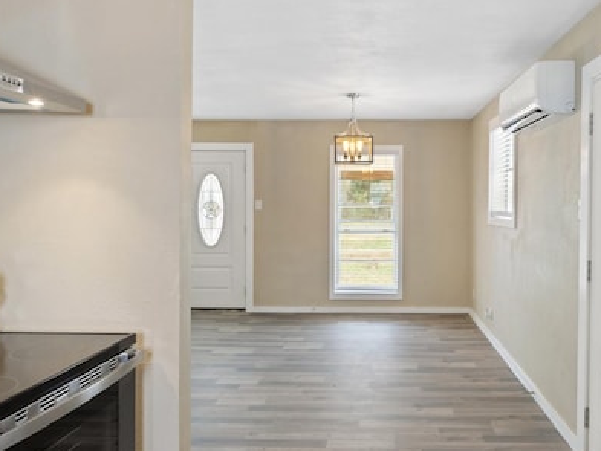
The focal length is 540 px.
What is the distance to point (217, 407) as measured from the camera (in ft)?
12.8

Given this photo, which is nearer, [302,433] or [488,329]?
[302,433]

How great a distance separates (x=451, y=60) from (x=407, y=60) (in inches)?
12.6

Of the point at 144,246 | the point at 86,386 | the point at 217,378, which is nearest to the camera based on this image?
the point at 86,386

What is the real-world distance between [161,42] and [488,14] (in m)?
1.72

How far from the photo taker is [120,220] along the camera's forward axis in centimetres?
225

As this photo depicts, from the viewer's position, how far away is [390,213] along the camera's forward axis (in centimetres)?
680

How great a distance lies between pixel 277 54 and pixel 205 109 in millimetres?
2581

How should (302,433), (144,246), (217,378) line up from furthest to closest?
(217,378) > (302,433) > (144,246)

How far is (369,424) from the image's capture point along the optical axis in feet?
11.4

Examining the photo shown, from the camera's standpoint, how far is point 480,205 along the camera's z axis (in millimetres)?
5891

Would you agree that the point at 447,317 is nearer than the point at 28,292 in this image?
No

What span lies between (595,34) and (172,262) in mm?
2369

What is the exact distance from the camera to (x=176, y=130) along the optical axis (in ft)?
7.23

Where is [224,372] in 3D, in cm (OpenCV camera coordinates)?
(-61, 122, 469)

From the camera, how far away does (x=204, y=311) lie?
7.14 m

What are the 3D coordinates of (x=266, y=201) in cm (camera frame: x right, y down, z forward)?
(-40, -31, 694)

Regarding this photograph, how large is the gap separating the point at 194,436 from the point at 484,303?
3.55 metres

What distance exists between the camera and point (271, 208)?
22.7 ft

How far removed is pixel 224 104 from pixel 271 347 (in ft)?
8.40

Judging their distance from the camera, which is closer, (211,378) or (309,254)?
(211,378)

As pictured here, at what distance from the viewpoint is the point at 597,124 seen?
2586mm

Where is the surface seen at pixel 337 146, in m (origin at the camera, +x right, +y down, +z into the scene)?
(0.37, -0.77, 5.26)
